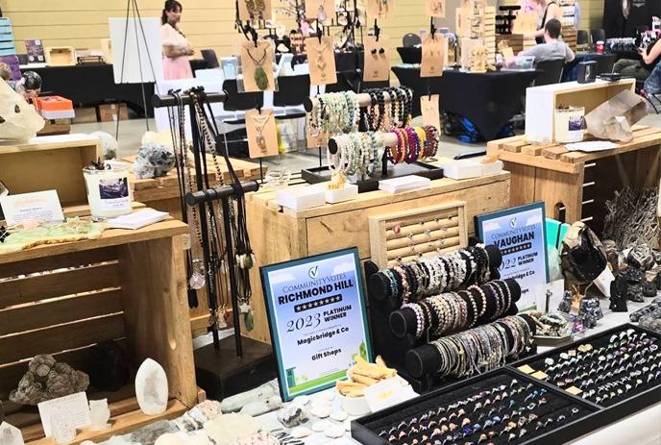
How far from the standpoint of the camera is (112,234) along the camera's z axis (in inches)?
67.5

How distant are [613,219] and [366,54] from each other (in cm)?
142

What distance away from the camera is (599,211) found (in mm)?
3389

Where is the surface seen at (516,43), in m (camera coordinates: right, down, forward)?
(2.48, -2.39, 9.37)

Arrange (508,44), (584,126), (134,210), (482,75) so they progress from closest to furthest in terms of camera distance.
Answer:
(134,210) → (584,126) → (482,75) → (508,44)

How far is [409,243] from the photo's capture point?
2.16m

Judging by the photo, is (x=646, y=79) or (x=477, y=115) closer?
(x=477, y=115)

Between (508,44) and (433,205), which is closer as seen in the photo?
(433,205)

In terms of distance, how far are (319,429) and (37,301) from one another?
3.29ft

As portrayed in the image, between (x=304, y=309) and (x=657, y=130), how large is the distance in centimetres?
206

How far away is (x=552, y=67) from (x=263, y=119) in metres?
5.86

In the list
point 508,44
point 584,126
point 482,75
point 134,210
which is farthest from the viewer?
point 508,44

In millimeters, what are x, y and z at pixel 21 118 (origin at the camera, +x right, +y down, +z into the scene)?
(-844, -284, 1917)

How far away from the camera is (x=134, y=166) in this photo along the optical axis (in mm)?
2672

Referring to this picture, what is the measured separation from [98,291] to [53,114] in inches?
109

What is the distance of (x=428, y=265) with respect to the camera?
6.72 ft

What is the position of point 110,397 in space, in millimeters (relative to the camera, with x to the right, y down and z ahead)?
(-626, 496, 1990)

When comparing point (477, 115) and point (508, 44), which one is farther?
point (508, 44)

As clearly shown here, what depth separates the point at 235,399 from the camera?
191cm

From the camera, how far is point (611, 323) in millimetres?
2363

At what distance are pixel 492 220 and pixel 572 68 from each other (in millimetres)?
6822

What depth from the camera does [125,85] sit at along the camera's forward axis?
8852 mm

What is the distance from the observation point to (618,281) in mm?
2475
